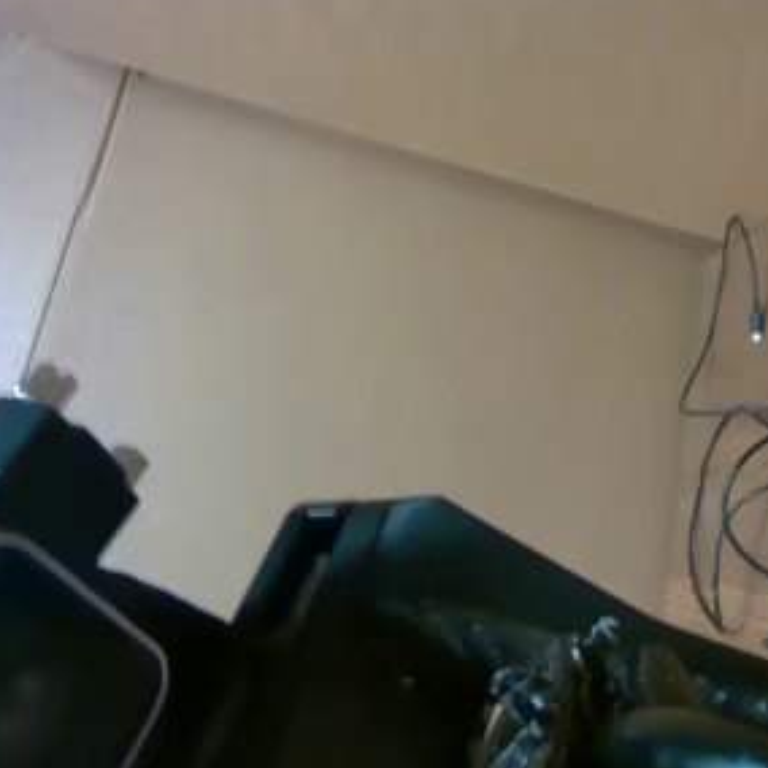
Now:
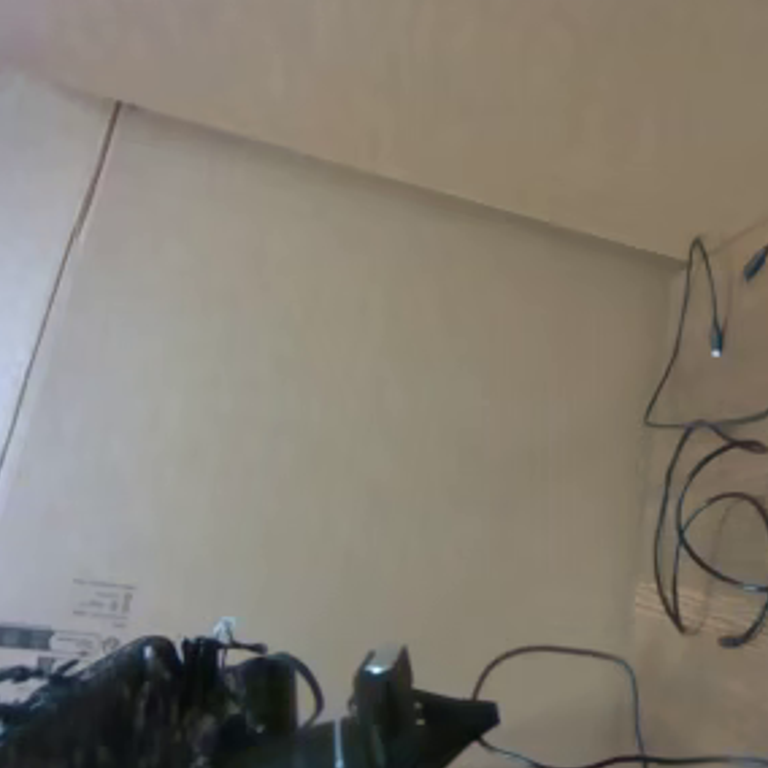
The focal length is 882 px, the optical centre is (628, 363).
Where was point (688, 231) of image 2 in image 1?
[725, 208]
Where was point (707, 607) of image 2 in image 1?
[749, 606]
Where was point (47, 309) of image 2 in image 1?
[51, 288]
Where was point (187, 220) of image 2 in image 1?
[199, 195]
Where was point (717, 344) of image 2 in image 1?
[758, 327]
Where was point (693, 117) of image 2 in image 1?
[743, 77]
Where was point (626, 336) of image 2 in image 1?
[657, 320]
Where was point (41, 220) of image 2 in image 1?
[45, 194]
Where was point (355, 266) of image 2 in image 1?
[374, 244]
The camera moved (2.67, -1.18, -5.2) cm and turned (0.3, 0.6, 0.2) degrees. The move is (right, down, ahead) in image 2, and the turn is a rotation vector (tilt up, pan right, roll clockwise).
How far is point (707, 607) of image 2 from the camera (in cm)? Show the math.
Match in image 1: (749, 606)
Lens distortion: small
Corrected for the turn = (749, 606) rotated by (-0.3, -0.6, -0.2) degrees = (741, 610)
Disparity in x = 741 − 707 = 34 px
Pixels from centre = 741 − 628 = 113 px
Depth = (focal length × move right − pixels from centre × move ahead) ÷ disparity = (882 × 2.67 − 113 × (-5.2)) ÷ 34 = (2354.94 − (-587.6)) ÷ 34 = 2942.54 ÷ 34 = 86.5 cm
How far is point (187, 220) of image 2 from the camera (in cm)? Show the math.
Match in image 1: (199, 195)
Lens distortion: small
Corrected for the turn = (199, 195) rotated by (-0.3, -0.6, -0.2) degrees = (187, 200)
Disparity in y = 200 − 220 = -20 px
Pixels from centre = 200 − 363 = -163 px
Depth = (focal length × move down − pixels from centre × move ahead) ÷ disparity = (882 × (-1.18) − (-163) × (-5.2)) ÷ (-20) = (-1040.76 − 847.6) ÷ (-20) = -1888.36 ÷ (-20) = 94.4 cm
